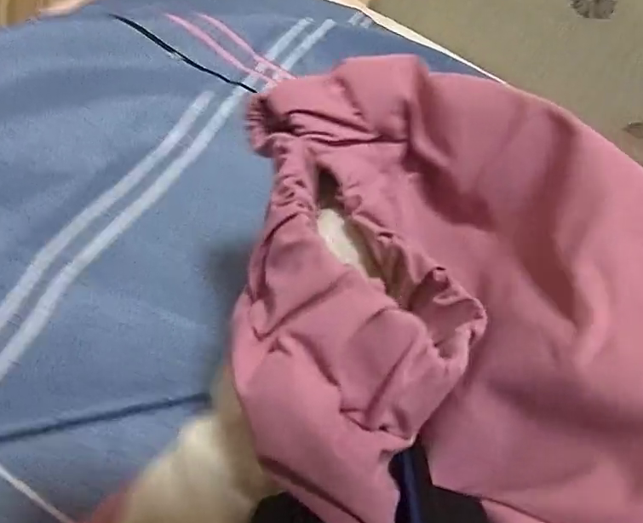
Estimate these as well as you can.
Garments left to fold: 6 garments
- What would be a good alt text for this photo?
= A bunched-up pink fabric item with a gathered opening lies on a blue striped cloth.
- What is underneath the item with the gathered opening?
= A blue cloth with stripes
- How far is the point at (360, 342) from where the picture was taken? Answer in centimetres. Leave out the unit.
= 9.3
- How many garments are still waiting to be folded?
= 6 garments
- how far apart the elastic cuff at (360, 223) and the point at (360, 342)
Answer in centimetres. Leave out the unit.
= 2.6
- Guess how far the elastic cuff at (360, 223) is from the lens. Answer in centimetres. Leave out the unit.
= 10.7
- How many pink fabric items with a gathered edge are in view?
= Just one
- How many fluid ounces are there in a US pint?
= There are 16 US fluid ounces in one US pint.
